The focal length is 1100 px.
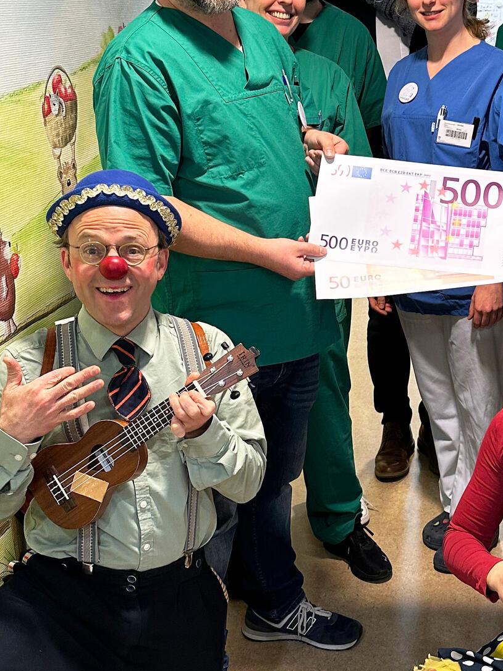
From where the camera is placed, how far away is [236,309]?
2395mm

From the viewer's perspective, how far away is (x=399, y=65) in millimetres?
2773

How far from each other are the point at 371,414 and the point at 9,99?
6.56 feet

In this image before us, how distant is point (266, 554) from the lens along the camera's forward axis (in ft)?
8.82

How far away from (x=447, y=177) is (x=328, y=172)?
0.26m

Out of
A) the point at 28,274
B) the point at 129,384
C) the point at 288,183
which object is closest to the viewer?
the point at 129,384

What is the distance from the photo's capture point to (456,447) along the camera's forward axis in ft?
9.38

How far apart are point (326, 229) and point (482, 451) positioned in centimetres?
61

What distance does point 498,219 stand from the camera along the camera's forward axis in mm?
2385

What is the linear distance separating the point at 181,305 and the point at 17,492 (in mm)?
590

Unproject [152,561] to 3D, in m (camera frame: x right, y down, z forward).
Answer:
(-0.18, 0.42, 2.09)

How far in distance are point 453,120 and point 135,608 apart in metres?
1.34

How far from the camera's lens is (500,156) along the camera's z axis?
2.59 m

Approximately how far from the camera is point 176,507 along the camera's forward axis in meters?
2.08

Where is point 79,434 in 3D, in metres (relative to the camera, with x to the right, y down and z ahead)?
(-0.31, 0.18, 2.05)

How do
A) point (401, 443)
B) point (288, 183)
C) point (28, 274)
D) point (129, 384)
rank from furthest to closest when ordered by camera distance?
point (401, 443) > point (28, 274) > point (288, 183) > point (129, 384)

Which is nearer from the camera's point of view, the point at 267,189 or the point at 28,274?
the point at 267,189

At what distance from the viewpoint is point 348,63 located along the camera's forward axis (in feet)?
10.0

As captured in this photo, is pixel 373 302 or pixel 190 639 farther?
pixel 373 302

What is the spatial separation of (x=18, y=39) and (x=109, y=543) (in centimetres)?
135

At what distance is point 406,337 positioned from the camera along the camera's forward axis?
299cm

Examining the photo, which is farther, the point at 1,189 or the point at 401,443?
the point at 401,443

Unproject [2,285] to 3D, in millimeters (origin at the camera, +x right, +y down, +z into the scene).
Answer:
(-591, -121, 2700)
